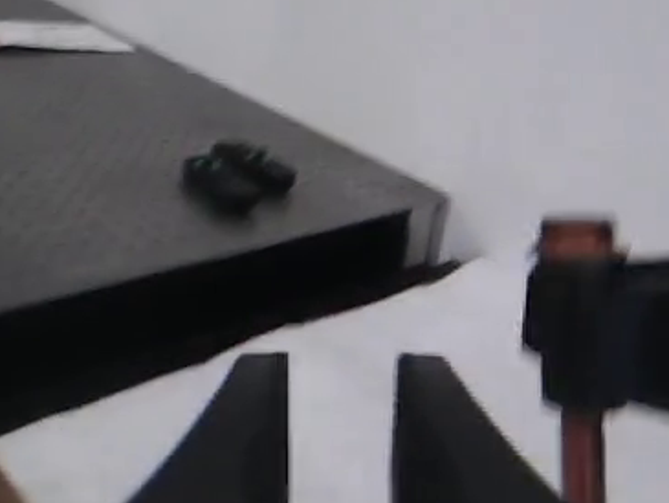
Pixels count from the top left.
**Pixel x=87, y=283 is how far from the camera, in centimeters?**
I'd say 66.1cm.

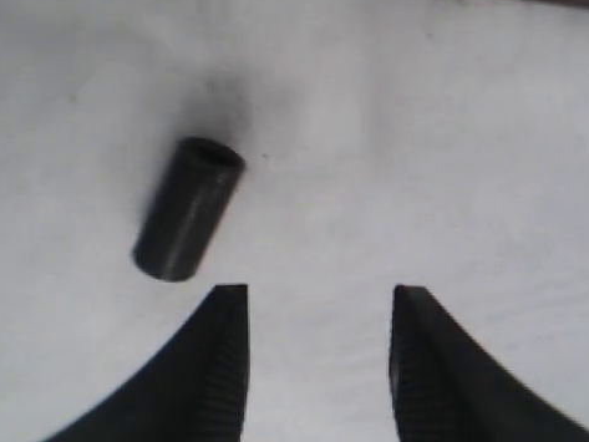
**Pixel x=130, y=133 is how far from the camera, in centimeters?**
I'd say 15.3cm.

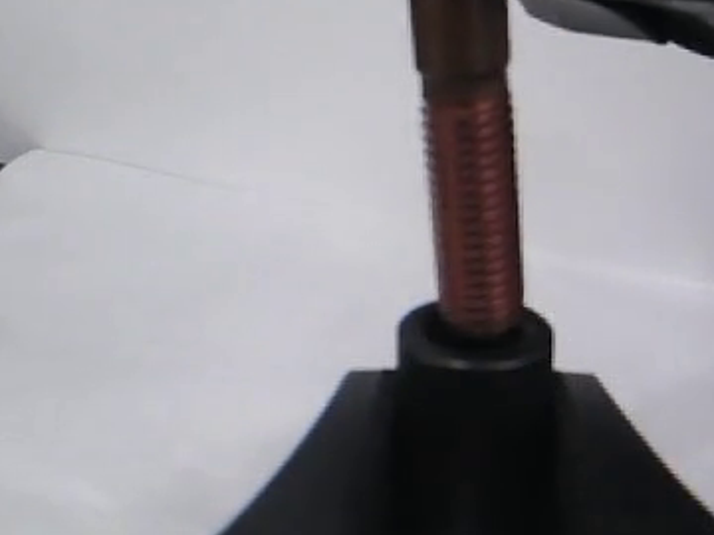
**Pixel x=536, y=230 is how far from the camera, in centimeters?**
I'd say 72.9cm.

